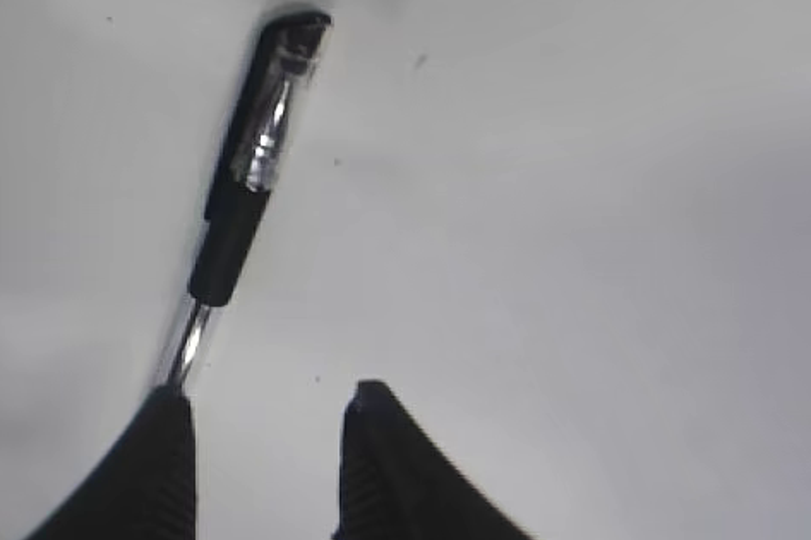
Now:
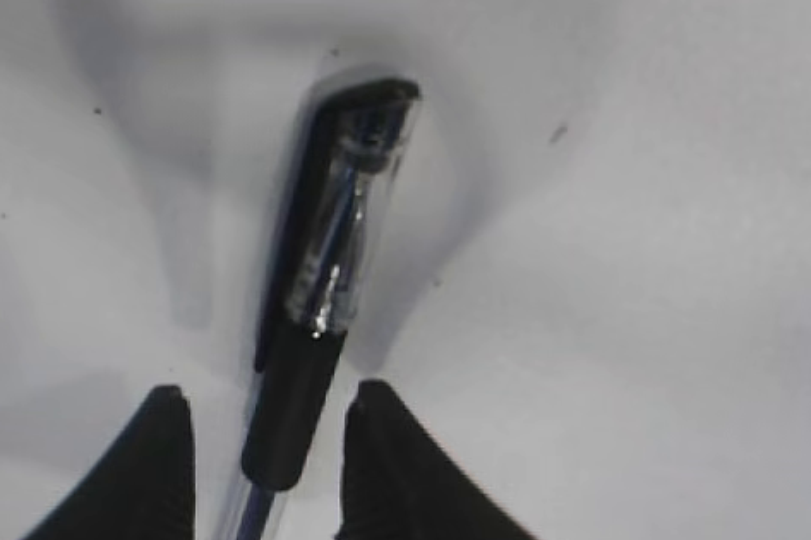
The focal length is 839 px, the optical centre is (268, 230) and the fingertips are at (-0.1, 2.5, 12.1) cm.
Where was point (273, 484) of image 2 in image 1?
[211, 302]
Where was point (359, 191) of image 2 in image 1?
[287, 86]
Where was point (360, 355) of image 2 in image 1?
[277, 214]
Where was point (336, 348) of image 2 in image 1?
[263, 201]
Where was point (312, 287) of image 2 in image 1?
[250, 155]
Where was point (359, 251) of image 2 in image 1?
[284, 130]
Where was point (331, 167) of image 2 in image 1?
[270, 68]
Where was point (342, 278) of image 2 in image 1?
[273, 148]
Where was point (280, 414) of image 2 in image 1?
[219, 248]
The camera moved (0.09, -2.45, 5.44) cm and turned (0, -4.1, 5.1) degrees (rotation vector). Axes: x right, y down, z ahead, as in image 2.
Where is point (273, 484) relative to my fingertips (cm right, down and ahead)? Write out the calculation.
In image 1: (211, 302)
Lens distortion: small
Corrected for the turn = (211, 302) rotated by (0, 4.1, -5.1) degrees = (278, 304)
Disparity in y = 304 − 484 = -180 px
Pixels from centre = 304 − 230 = 74 px
Depth = (focal length × move down − pixels from centre × move ahead) / disparity = (839 × (-2.45) − 74 × 5.44) / (-180) = (-2055.55 − 402.56) / (-180) = -2458.11 / (-180) = 13.7 cm
Right of the camera = (x − centre x) × depth / focal length = (273 − 268) × 13.7 / 839 = 0.1 cm
Down from the camera = (y − centre y) × depth / focal length = (484 − 230) × 13.7 / 839 = 4.1 cm
Offset = (right, down, depth) − fingertips = (0.1, 4.1, 13.7) − (-0.1, 2.5, 12.1) = (0.2, 1.6, 1.6) cm
Between the fingers? no
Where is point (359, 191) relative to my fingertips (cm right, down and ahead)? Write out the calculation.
In image 1: (287, 86)
Lens distortion: small
Corrected for the turn = (287, 86) rotated by (0, 4.1, -5.1) degrees = (334, 82)
Disparity in y = 82 − 191 = -109 px
Pixels from centre = 82 − 230 = -148 px
Depth = (focal length × move down − pixels from centre × move ahead) / disparity = (839 × (-2.45) − (-148) × 5.44) / (-109) = (-2055.55 − (-805.12)) / (-109) = -1250.43 / (-109) = 11.5 cm
Right of the camera = (x − centre x) × depth / focal length = (359 − 268) × 11.5 / 839 = 1.2 cm
Down from the camera = (y − centre y) × depth / focal length = (191 − 230) × 11.5 / 839 = -0.5 cm
Offset = (right, down, depth) − fingertips = (1.2, -0.5, 11.5) − (-0.1, 2.5, 12.1) = (1.3, -3.0, -0.6) cm
Between the fingers? no
